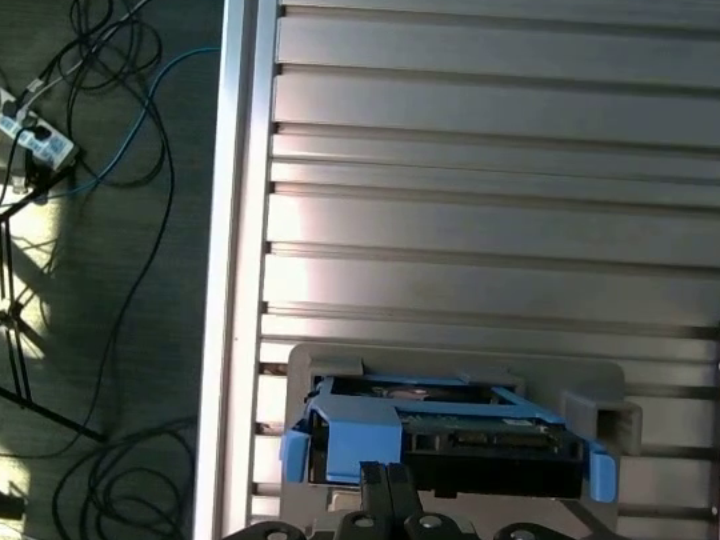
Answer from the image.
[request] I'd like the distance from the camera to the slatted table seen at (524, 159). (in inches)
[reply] Roughly 13.9 inches.
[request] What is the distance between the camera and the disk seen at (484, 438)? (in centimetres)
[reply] Roughly 19.3 centimetres.
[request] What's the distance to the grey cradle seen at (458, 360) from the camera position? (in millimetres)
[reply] Roughly 343 millimetres.
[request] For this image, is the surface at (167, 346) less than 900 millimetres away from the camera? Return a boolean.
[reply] False
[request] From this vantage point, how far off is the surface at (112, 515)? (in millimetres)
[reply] Roughly 1159 millimetres.
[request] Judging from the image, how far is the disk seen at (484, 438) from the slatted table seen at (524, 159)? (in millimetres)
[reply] Roughly 219 millimetres.
